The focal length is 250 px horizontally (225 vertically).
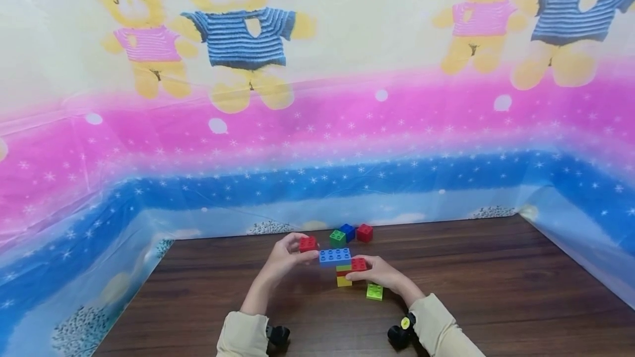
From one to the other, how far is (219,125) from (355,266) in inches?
17.51

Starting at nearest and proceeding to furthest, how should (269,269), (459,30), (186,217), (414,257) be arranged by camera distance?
(269,269), (459,30), (414,257), (186,217)

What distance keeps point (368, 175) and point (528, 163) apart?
0.42 m

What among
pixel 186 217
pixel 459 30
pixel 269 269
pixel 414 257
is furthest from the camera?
pixel 186 217

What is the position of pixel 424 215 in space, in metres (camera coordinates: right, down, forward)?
(0.289, 0.111, 0.699)

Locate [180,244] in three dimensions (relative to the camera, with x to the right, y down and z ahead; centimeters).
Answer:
(-39.7, 20.3, 69.9)

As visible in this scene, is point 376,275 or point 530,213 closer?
point 376,275

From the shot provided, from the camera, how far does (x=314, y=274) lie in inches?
22.74

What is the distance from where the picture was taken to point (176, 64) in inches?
18.63

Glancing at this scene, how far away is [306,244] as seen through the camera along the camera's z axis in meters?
0.49

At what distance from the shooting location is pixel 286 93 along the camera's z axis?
0.52 meters

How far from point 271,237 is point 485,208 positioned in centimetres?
61.3

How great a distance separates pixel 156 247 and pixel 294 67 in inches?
25.45

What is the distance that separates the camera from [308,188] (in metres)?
0.64

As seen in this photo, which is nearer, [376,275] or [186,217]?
[376,275]

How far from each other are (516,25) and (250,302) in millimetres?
747

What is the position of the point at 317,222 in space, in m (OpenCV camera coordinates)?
(-0.012, 0.131, 0.697)

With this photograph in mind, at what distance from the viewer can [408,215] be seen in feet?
2.29

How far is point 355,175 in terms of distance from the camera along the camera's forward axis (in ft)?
2.07

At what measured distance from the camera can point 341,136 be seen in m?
0.58

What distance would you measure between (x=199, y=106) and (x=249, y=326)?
1.519 feet

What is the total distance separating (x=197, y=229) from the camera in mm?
687

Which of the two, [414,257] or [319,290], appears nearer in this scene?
[319,290]
